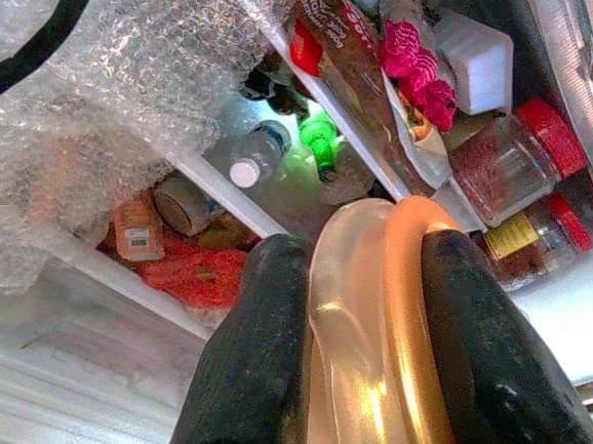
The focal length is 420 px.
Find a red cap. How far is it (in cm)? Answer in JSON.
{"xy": [537, 113], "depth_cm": 41.5}
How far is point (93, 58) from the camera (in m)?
0.187
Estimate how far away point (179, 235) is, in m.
0.554
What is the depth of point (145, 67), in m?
0.209
